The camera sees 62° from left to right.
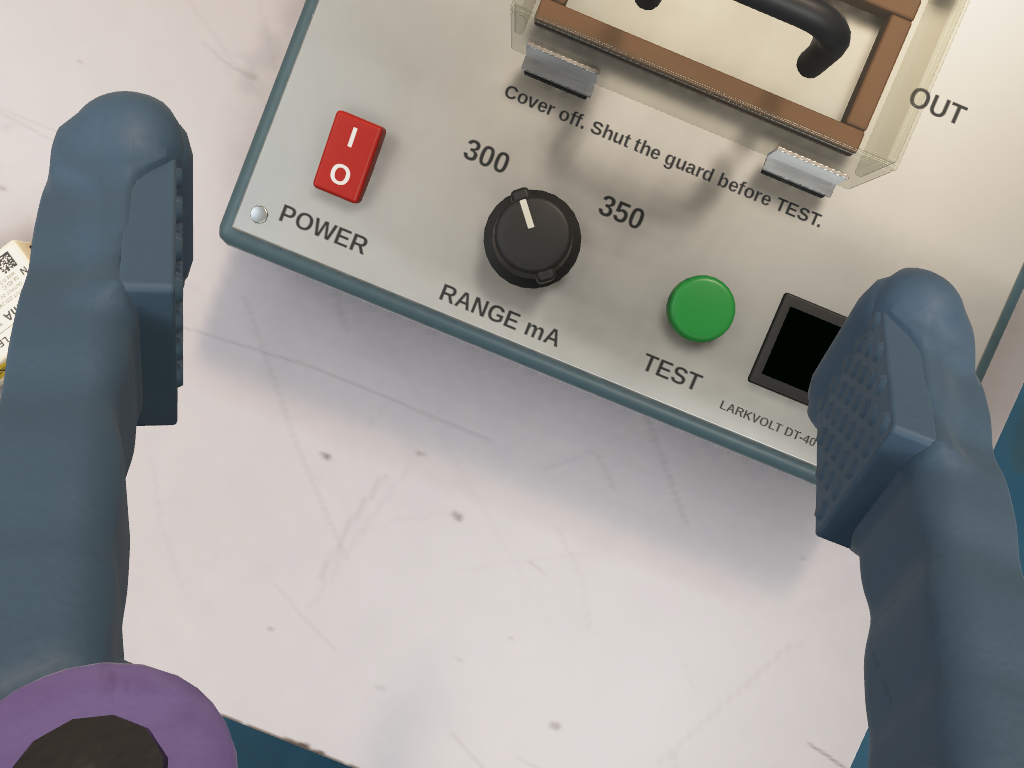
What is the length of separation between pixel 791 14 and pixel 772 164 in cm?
6.8

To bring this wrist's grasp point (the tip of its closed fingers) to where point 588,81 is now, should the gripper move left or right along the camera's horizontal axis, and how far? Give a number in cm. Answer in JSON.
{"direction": "right", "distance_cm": 2.1}

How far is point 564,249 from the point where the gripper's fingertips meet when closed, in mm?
134

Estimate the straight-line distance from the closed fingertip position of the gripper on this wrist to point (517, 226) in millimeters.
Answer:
134

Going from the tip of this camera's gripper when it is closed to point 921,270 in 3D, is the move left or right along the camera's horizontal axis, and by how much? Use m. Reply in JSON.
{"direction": "right", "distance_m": 0.058}

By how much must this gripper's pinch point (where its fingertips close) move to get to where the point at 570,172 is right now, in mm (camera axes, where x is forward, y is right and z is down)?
(147, 16, -51)

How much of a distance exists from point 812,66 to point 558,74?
0.259 feet

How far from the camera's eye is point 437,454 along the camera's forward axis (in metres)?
0.36

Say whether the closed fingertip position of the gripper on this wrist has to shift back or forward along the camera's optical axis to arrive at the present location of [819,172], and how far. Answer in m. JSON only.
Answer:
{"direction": "forward", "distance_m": 0.136}

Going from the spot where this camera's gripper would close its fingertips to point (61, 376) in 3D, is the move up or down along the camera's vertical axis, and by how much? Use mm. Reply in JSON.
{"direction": "down", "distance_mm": 18}

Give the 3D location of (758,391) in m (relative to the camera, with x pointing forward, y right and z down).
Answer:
(0.287, 0.082, 0.003)

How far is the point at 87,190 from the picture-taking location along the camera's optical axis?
10.3 cm

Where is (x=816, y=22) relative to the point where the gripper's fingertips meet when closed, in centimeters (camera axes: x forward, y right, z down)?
(7.8, 7.2, -7.1)

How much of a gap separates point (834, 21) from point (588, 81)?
0.08m

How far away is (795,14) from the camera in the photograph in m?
0.21

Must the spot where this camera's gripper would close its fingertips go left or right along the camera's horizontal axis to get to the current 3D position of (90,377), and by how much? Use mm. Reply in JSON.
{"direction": "left", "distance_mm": 44}

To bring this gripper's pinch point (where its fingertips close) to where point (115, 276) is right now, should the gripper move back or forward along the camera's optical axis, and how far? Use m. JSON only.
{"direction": "back", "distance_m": 0.042}

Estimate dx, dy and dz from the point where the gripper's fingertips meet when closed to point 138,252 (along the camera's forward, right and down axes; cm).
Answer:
(-3.9, -4.5, 0.4)

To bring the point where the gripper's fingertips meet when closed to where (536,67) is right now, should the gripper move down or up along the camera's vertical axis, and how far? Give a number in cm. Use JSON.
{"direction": "up", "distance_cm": 8.2}

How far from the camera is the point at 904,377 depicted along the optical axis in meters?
0.11
